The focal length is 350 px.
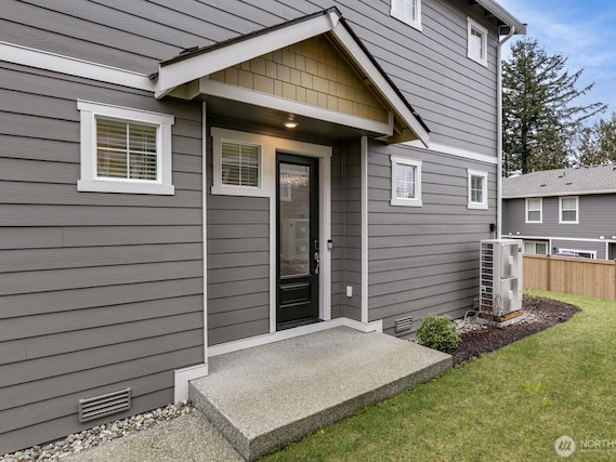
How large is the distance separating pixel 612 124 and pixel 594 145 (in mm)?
1901

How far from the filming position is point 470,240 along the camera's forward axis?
6.99 m

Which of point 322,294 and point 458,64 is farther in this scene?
point 458,64

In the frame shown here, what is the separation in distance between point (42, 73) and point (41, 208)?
1.08 m

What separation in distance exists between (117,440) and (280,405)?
1.33 meters

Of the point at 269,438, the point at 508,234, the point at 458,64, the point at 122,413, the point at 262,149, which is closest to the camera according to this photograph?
the point at 269,438

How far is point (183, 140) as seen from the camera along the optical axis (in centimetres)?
347

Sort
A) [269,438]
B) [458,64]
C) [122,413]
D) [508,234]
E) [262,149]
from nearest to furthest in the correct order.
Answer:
[269,438] < [122,413] < [262,149] < [458,64] < [508,234]

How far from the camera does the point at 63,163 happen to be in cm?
289

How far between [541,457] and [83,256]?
400cm

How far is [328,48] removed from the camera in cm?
403

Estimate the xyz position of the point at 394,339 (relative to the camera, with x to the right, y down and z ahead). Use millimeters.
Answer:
(1142, 1427, 4674)

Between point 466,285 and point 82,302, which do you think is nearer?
point 82,302

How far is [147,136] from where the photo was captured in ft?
11.0

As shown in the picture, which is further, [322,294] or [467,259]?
[467,259]

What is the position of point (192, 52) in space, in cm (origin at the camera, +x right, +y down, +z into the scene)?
(-98, -151, 301)

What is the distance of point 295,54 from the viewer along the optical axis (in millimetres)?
3772

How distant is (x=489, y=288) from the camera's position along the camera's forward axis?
6.39 m

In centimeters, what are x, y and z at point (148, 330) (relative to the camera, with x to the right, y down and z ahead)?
(-147, 92, 327)

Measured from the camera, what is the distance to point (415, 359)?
398cm

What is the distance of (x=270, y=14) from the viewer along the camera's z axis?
13.9 ft

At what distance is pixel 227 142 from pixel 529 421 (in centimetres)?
418

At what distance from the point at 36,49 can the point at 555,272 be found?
11864mm
